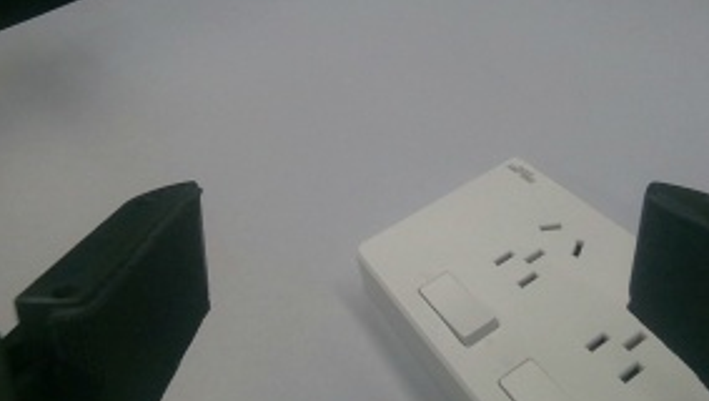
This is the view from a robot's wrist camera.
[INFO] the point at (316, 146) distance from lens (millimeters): 308
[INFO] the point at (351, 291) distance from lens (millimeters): 233
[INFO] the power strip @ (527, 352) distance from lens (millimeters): 177
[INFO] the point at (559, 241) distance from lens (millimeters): 208
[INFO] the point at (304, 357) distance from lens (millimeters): 215
